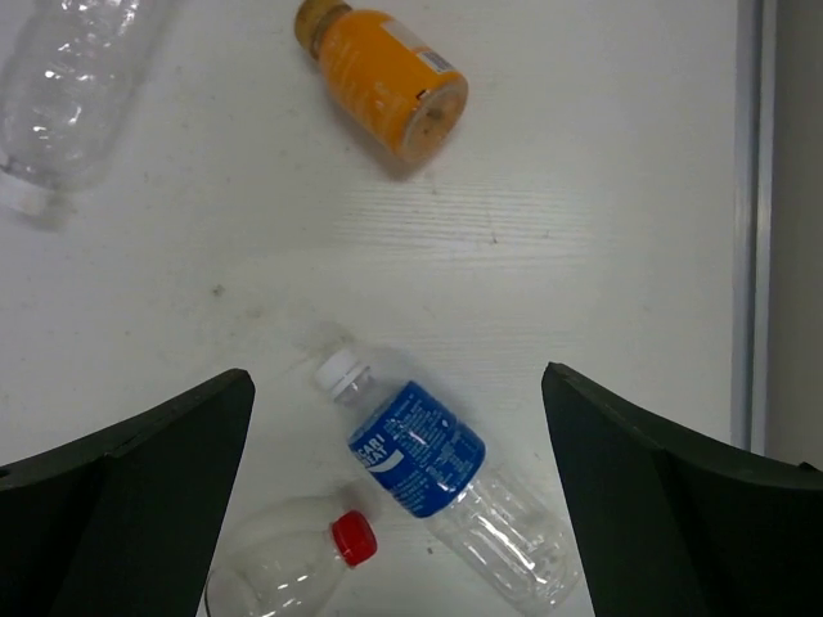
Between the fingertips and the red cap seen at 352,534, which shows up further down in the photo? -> the red cap seen at 352,534
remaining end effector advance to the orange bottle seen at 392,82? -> 20.9 cm
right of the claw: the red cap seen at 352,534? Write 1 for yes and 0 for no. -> 0
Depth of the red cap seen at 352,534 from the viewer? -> 33.1 cm
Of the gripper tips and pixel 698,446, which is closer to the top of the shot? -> the gripper tips
